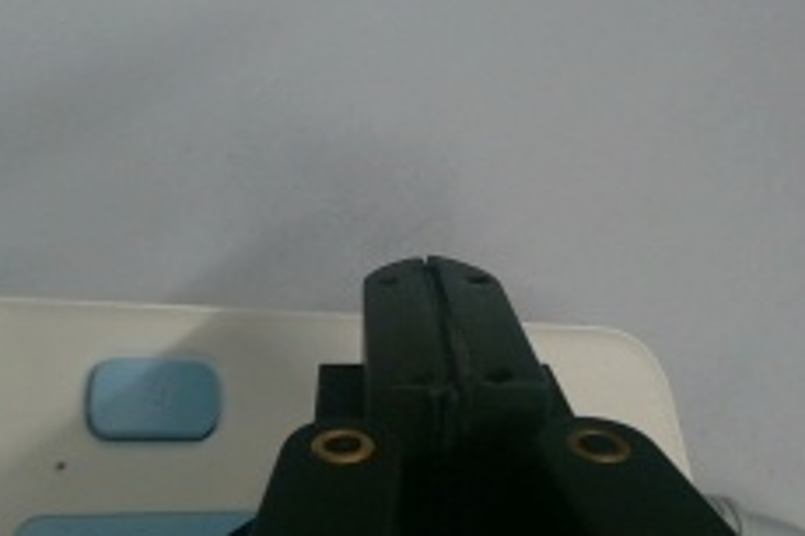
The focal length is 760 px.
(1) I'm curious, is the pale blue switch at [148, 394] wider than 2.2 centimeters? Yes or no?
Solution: no
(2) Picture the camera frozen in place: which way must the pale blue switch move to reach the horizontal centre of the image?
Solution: right
